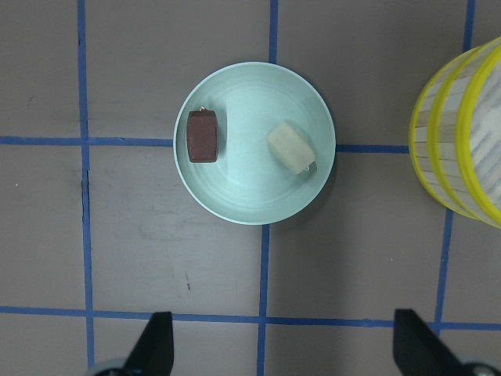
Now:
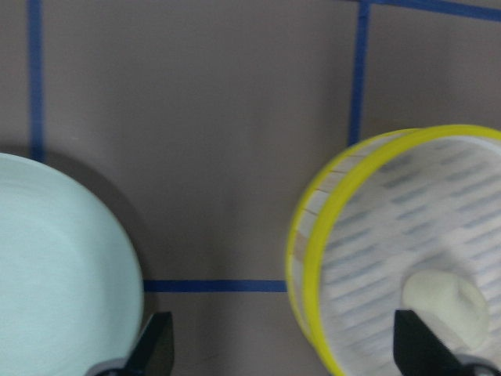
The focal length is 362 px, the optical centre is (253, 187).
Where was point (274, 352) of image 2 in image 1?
[412, 193]
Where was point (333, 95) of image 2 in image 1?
[452, 21]
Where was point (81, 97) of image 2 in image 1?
[297, 32]
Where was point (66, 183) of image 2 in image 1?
[295, 79]
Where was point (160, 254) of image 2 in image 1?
[341, 128]
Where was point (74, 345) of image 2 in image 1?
[291, 183]
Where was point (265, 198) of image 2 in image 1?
[407, 91]
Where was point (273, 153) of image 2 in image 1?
[412, 61]
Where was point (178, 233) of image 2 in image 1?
[352, 114]
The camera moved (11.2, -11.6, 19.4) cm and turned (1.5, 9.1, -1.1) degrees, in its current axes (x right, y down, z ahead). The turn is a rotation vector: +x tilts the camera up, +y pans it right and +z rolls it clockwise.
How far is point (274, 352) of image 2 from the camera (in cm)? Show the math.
Match in image 1: (412, 193)
Lens distortion: small
Without the rotation = (412, 193) rotated by (-1.5, -9.1, 1.1) degrees = (347, 204)
Shift in y = 204 - 352 = -148 px
Pixels from centre = 204 - 187 = 17 px
Depth = (focal length × move down - pixels from centre × move ahead) / shift = (362 × (-11.6) - 17 × 19.4) / (-148) = (-4199.2 - 329.8) / (-148) = -4529 / (-148) = 30.6 cm
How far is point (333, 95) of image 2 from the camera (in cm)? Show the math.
Match in image 1: (452, 21)
Lens distortion: small
Without the rotation = (452, 21) rotated by (-1.5, -9.1, 1.1) degrees = (384, 46)
Shift in x = 384 - 333 = 51 px
Pixels from centre = 384 - 253 = 131 px
Depth = (focal length × move right - pixels from centre × move ahead) / shift = (362 × 11.2 - 131 × 19.4) / 51 = (4054.4 - 2541.4) / 51 = 1513 / 51 = 29.7 cm
